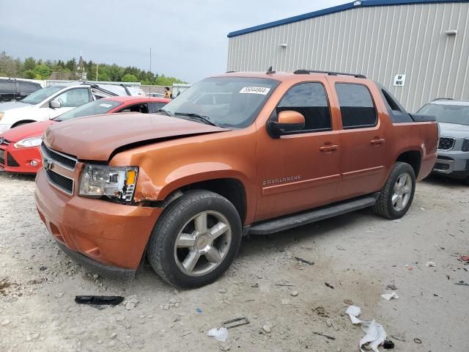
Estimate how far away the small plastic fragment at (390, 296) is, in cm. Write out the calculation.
Opposite edges: (382, 297), (397, 294)
Physical size ≈ 13.4 cm
Size in the image = sqrt((397 - 382)^2 + (297 - 294)^2) = 15 px
Focal length ≈ 400 px
Depth = focal length * physical size / size in the image = 400 * 13.4 / 15 = 357.3 cm
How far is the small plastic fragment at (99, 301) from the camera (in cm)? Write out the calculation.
Opposite edges: (74, 299), (123, 301)
Physical size ≈ 37.0 cm
Size in the image = sqrt((123 - 74)^2 + (301 - 299)^2) = 49 px
Depth = focal length * physical size / size in the image = 400 * 37.0 / 49 = 302.0 cm
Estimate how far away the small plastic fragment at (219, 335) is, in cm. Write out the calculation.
Opposite edges: (207, 334), (228, 334)
Physical size ≈ 14.4 cm
Size in the image = 228 - 207 = 21 px
Depth = focal length * physical size / size in the image = 400 * 14.4 / 21 = 274.3 cm
